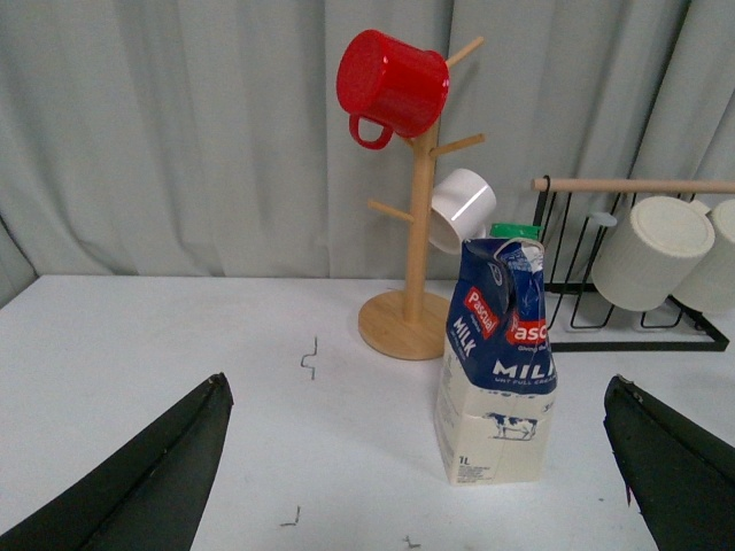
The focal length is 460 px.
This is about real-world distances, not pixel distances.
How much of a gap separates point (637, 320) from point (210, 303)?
525 millimetres

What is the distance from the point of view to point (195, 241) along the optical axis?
1.930 feet

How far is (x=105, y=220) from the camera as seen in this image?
1.870ft

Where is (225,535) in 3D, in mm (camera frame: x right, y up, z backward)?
(-103, -183, -329)

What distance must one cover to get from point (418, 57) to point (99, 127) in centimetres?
35.3

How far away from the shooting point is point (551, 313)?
571 mm

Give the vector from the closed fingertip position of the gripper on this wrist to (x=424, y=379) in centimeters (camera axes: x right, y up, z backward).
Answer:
(4.9, -7.8, -37.0)

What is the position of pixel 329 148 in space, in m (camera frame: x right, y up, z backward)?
(-0.042, 0.147, -0.503)

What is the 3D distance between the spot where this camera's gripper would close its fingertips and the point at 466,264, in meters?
0.24

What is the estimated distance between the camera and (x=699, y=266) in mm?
439

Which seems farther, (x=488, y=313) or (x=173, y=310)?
(x=173, y=310)

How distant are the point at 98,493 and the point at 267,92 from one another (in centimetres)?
47.4

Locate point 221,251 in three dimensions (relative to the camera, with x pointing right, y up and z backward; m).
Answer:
(-0.191, 0.040, -0.596)

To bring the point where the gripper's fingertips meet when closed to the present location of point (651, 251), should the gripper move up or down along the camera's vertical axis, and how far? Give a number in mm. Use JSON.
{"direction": "up", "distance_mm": 50}

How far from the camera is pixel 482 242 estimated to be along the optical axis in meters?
0.31

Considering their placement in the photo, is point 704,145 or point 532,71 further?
point 704,145

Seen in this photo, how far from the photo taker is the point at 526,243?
27.8 centimetres

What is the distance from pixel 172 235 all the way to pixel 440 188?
33.9 cm

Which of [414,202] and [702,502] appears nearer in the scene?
[702,502]

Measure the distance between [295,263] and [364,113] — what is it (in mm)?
289

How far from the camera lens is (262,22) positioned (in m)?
0.44

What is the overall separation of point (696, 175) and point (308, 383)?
1.658 feet

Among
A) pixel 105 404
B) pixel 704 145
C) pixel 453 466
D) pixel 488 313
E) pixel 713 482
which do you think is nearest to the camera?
pixel 713 482

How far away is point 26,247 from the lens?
597mm

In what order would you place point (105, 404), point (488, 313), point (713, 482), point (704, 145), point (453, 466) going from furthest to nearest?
point (704, 145) > point (105, 404) > point (453, 466) > point (488, 313) > point (713, 482)

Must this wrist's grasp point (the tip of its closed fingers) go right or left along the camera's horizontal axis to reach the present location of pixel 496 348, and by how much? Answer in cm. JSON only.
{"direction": "right", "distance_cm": 7.3}

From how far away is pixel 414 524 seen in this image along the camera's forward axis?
1.116 ft
